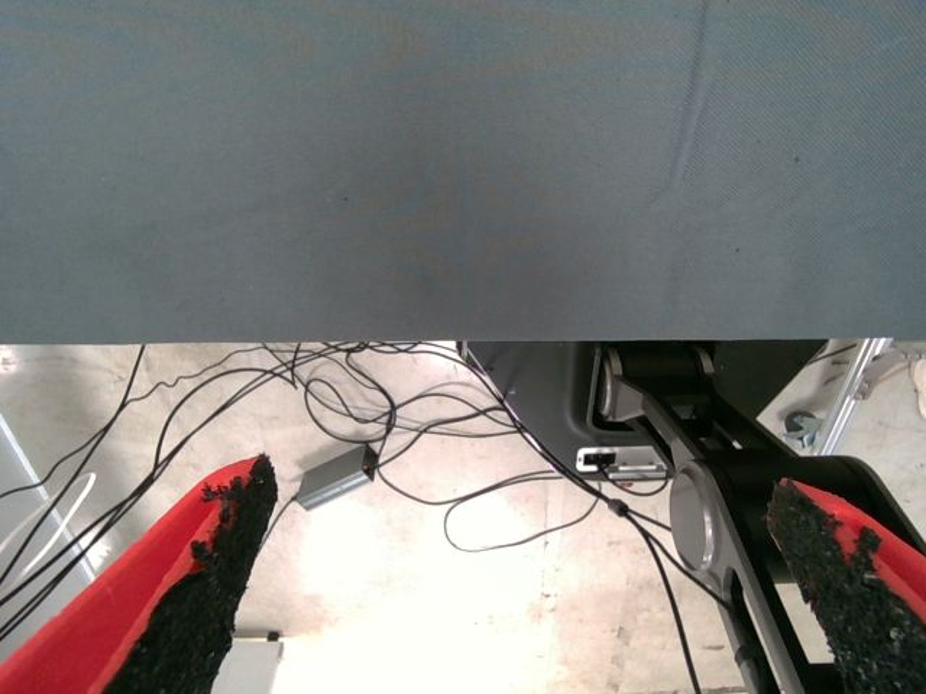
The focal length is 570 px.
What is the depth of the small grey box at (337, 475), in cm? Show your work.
Real size ≈ 23.2 cm
Endpoints: (297, 494), (376, 458)
Size in pixels = sqrt((376 - 297)^2 + (494 - 458)^2) = 87 px
Depth = focal length * real size / size in pixels = 570 * 23.2 / 87 = 152.0 cm
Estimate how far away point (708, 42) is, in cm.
19.1
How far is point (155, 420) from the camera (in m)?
1.427
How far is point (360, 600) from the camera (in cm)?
184.6
